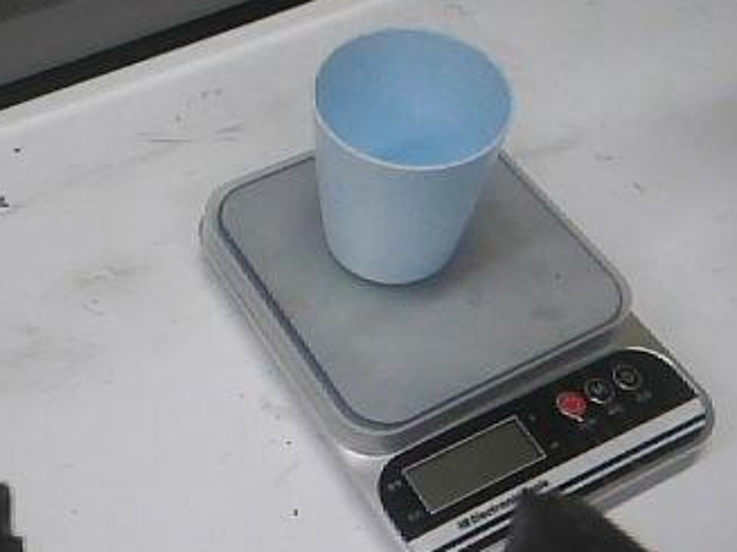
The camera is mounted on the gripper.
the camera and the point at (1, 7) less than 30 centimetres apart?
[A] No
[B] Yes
[A]
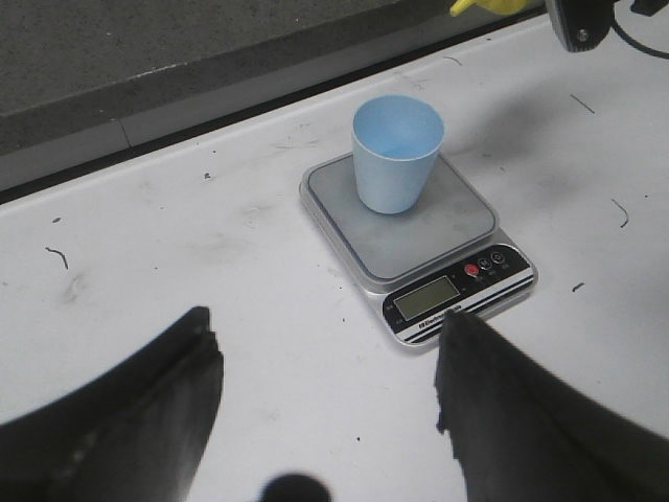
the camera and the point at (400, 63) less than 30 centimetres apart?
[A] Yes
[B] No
[B]
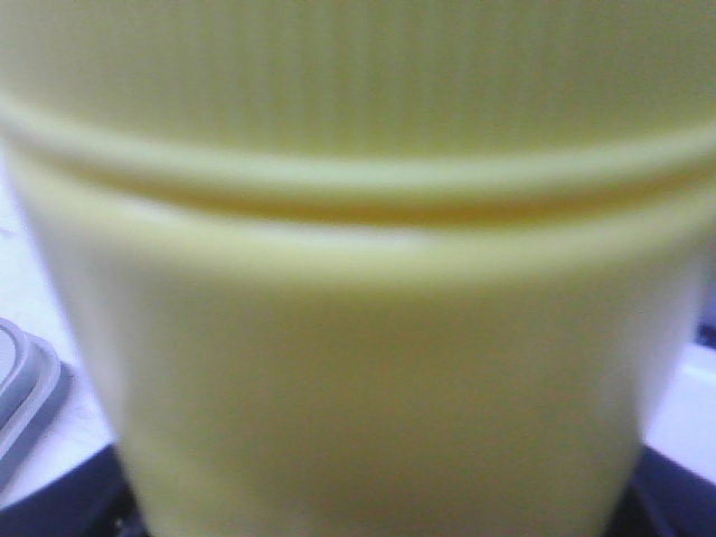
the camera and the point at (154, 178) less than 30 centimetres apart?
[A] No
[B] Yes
[B]
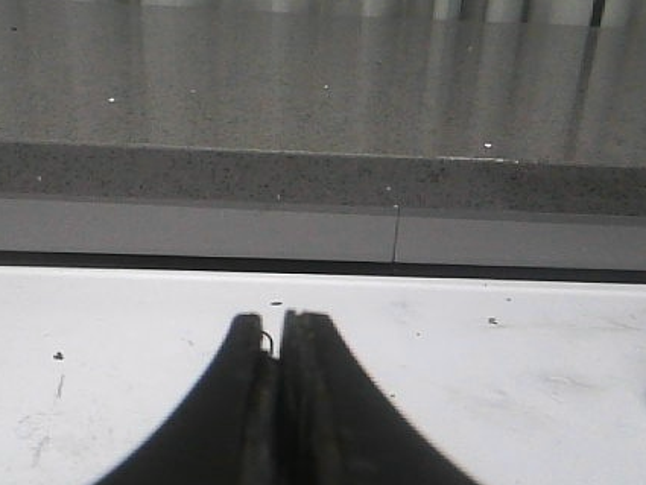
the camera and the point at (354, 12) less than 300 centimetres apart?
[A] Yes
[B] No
[A]
